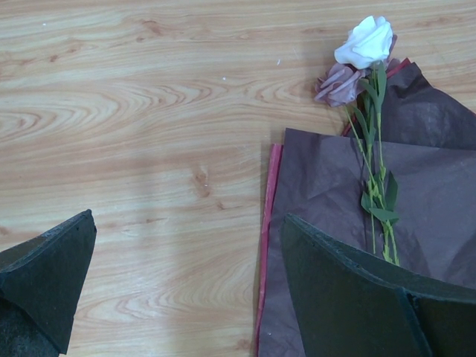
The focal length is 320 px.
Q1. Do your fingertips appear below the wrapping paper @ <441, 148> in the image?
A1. yes

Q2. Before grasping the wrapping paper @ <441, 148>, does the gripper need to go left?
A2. no

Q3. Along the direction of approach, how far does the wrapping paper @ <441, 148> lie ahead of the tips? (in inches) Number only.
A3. 5.9

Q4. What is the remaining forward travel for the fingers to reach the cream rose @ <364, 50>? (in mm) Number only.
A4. 200

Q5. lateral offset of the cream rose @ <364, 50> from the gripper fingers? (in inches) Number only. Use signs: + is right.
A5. 6.4

